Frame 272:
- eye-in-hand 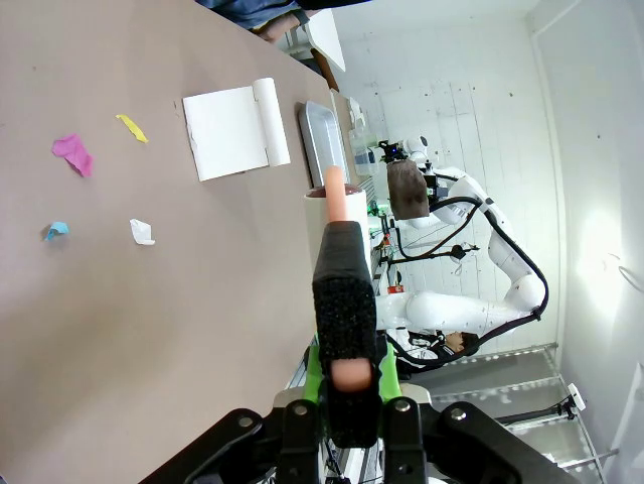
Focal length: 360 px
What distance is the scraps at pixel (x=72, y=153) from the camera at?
23 centimetres.
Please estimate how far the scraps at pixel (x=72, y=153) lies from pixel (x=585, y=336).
396 centimetres.
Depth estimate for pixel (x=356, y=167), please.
242 centimetres.
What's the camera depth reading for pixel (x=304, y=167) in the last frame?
78 centimetres.
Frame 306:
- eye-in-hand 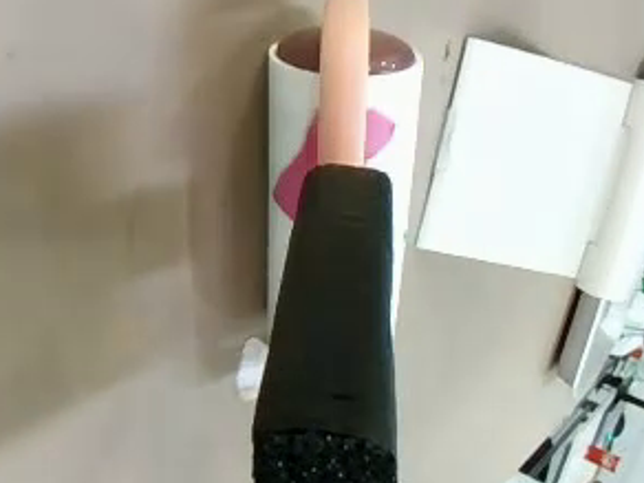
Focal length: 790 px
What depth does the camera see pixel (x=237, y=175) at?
25 centimetres.
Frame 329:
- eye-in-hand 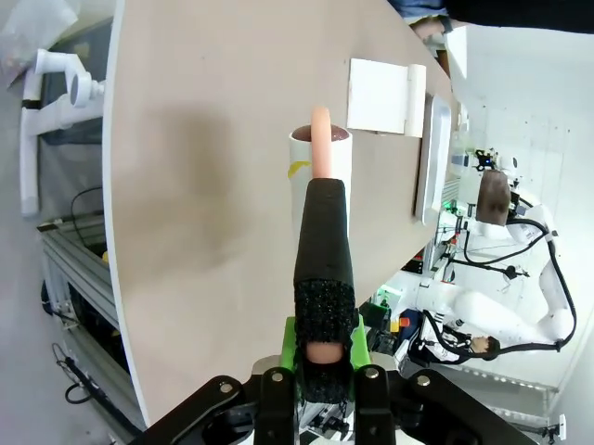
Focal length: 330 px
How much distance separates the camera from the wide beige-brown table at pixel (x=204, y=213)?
28 centimetres.
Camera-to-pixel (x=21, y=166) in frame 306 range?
18 centimetres.
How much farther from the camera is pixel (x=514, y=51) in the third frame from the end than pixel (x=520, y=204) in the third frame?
198 centimetres.
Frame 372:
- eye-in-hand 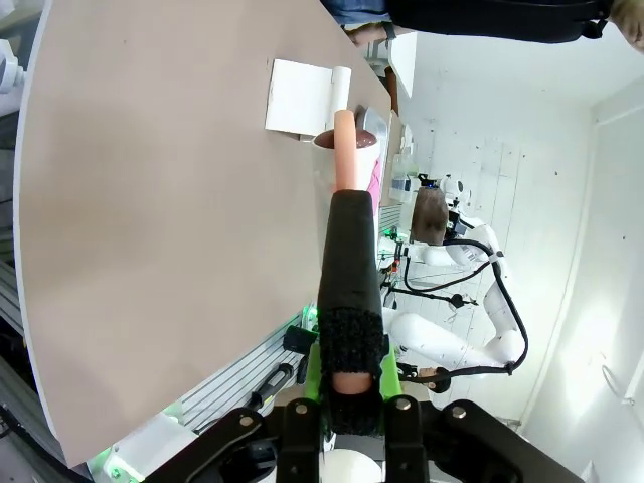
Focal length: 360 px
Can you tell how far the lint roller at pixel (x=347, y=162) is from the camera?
16 centimetres.
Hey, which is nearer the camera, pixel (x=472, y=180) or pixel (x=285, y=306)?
Pixel (x=285, y=306).
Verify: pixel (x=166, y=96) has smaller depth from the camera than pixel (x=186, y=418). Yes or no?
Yes.
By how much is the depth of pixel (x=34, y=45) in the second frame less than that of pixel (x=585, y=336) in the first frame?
279 centimetres.
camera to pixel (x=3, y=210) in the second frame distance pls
18 centimetres.
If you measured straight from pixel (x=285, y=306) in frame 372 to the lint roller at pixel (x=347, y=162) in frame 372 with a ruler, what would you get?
53 centimetres.
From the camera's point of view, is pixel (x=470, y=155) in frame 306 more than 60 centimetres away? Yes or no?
No.
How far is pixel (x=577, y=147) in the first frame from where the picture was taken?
266 centimetres.
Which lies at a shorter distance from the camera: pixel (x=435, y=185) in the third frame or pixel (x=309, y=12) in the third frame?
Pixel (x=309, y=12) in the third frame.
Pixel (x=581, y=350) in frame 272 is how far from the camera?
303 centimetres.
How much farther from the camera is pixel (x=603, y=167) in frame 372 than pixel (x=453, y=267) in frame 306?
236 centimetres.
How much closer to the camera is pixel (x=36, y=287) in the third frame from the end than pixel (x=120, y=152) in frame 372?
7 centimetres.
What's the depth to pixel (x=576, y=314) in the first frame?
319 centimetres.
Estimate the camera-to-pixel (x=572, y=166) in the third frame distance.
275 centimetres.
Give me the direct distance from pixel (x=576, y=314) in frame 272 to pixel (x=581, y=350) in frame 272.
39 centimetres.
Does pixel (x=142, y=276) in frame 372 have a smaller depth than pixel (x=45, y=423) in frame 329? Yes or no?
Yes.
